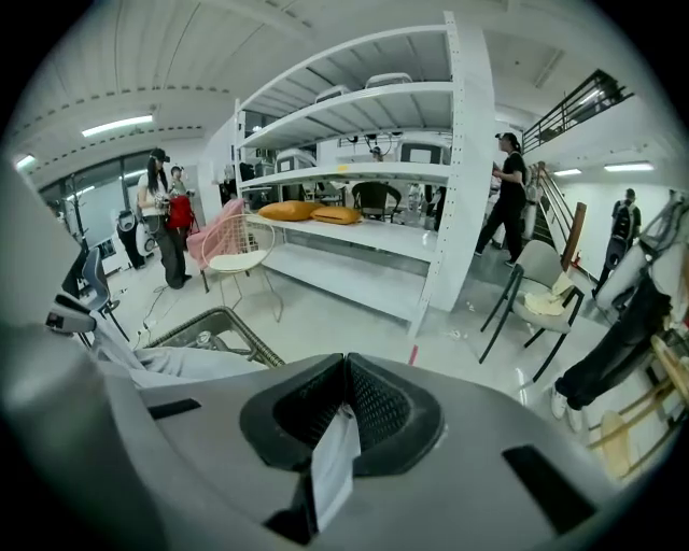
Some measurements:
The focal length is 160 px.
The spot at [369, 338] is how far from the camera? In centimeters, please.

Its depth is about 105.6 centimeters.

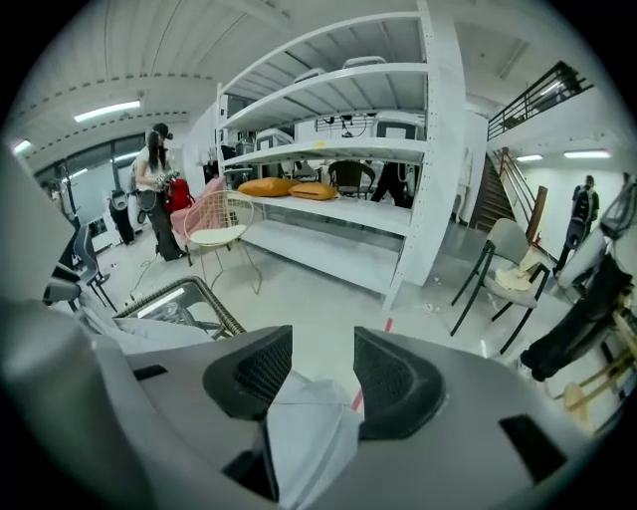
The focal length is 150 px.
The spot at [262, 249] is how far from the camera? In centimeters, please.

Its depth is about 173.2 centimeters.

